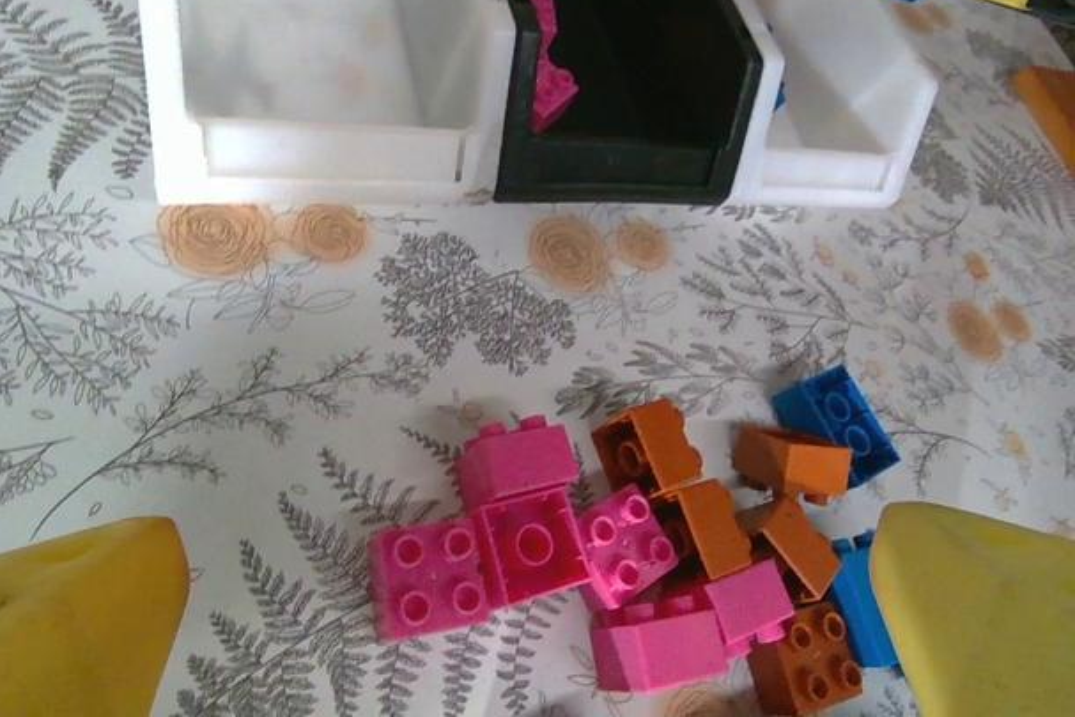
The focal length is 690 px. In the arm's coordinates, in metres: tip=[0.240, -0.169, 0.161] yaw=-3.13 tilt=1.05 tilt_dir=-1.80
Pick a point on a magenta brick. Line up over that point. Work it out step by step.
Magenta brick: at (427, 585)
Where the gripper would land: (343, 638)
Error right in the image ≈ 0.020 m
Error up in the image ≈ 0.014 m
Image right, in the arm's axes = (cos(yaw), sin(yaw)) = (cos(-3.13), sin(-3.13)) = (-1.000, -0.012)
Image up, in the arm's axes = (-sin(yaw), cos(yaw)) = (0.012, -1.000)
Move = error right * image right + error up * image up = 0.020 * (-1.000, -0.012) + 0.014 * (0.012, -1.000) = (-0.020, -0.014) m
Goal = tip + move = (0.240, -0.169) + (-0.020, -0.014) = (0.220, -0.183) m
Length of the move = sqrt((-0.020)^2 + (-0.014)^2) = 0.024 m
Lined up to begin with (within 0.02 m)? 0.024 >= 0.02, so no
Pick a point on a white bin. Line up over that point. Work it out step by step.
White bin: at (328, 34)
Where the gripper would land: (343, 638)
Error right in the image ≈ -0.039 m
Error up in the image ≈ 0.248 m
Image right, in the arm's axes = (cos(yaw), sin(yaw)) = (cos(-3.13), sin(-3.13)) = (-1.000, -0.012)
Image up, in the arm's axes = (-sin(yaw), cos(yaw)) = (0.012, -1.000)
Move = error right * image right + error up * image up = -0.039 * (-1.000, -0.012) + 0.248 * (0.012, -1.000) = (0.042, -0.248) m
Goal = tip + move = (0.240, -0.169) + (0.042, -0.248) = (0.282, -0.417) m
Length of the move = sqrt(0.042^2 + (-0.248)^2) = 0.252 m
Lined up to begin with (within 0.02 m)? 0.252 >= 0.02, so no
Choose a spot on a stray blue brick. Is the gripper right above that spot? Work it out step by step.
Stray blue brick: at (829, 408)
Where the gripper would land: (343, 638)
Error right in the image ≈ 0.201 m
Error up in the image ≈ 0.096 m
Image right, in the arm's axes = (cos(yaw), sin(yaw)) = (cos(-3.13), sin(-3.13)) = (-1.000, -0.012)
Image up, in the arm's axes = (-sin(yaw), cos(yaw)) = (0.012, -1.000)
Move = error right * image right + error up * image up = 0.201 * (-1.000, -0.012) + 0.096 * (0.012, -1.000) = (-0.200, -0.098) m
Goal = tip + move = (0.240, -0.169) + (-0.200, -0.098) = (0.040, -0.267) m
Length of the move = sqrt((-0.200)^2 + (-0.098)^2) = 0.223 m
Lined up (within 0.02 m)? 0.223 >= 0.02, so no
